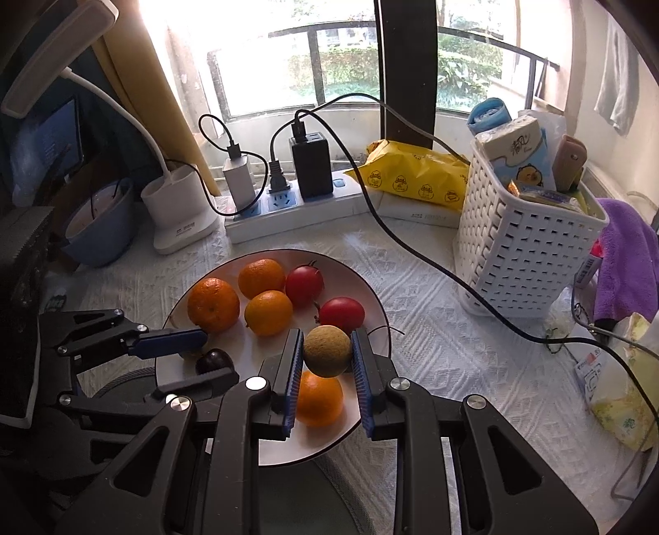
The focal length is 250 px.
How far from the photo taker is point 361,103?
139.5 cm

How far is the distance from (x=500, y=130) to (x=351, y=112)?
1.595 m

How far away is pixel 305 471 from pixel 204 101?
6.648ft

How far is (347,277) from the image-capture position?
7.86 inches

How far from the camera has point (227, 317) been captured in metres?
0.183

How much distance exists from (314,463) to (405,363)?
9.6 centimetres

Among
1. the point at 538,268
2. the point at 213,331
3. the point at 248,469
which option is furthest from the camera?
the point at 213,331

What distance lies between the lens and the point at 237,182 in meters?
0.255

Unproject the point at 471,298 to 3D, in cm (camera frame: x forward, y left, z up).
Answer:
(18.1, -11.8, -2.4)

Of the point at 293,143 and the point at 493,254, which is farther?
the point at 293,143

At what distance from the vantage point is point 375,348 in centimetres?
15.7

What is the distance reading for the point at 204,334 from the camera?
16.3cm

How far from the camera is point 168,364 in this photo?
16.0cm

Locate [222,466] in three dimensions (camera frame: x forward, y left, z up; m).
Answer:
(0.043, 0.025, -0.047)

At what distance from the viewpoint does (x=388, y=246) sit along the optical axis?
0.820ft

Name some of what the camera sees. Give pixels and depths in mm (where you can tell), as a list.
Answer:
- yellow curtain (152, 103): 215 mm
- white textured tablecloth (433, 329): 185 mm
- railed window (330, 62)

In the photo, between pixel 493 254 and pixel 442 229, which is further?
pixel 442 229

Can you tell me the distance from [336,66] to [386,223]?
5.325 feet
